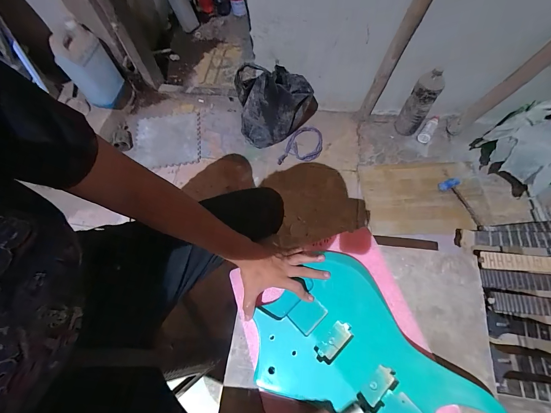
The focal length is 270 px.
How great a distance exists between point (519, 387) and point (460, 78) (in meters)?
1.089

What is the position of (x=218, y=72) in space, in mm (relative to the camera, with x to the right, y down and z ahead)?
(-309, -727, 1462)

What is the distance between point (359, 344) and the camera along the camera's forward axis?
1.636 ft

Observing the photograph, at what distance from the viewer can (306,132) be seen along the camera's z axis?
1.233 metres

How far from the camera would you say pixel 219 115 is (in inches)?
52.16

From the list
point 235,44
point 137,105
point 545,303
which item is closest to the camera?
point 545,303

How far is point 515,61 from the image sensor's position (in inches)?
38.81

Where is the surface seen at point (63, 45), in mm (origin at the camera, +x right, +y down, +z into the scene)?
(-839, -638, 1067)

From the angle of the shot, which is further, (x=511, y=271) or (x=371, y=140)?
(x=371, y=140)

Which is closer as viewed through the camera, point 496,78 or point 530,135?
point 530,135

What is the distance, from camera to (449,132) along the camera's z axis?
1184 millimetres

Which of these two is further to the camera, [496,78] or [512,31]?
[496,78]

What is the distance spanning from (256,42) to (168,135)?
0.590m

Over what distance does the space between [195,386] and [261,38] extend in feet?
4.025

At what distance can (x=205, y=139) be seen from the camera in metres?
1.268

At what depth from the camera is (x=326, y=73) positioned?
1.168 m

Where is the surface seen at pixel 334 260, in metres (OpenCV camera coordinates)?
(0.120, 0.110, 0.548)

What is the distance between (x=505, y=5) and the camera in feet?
2.962

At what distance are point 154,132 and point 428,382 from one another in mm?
1368

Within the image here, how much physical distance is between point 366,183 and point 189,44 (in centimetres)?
123.8

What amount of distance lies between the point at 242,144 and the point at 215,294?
672mm

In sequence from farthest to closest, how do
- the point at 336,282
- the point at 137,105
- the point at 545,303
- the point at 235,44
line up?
1. the point at 235,44
2. the point at 137,105
3. the point at 545,303
4. the point at 336,282

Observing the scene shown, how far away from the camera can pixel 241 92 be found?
1026 mm
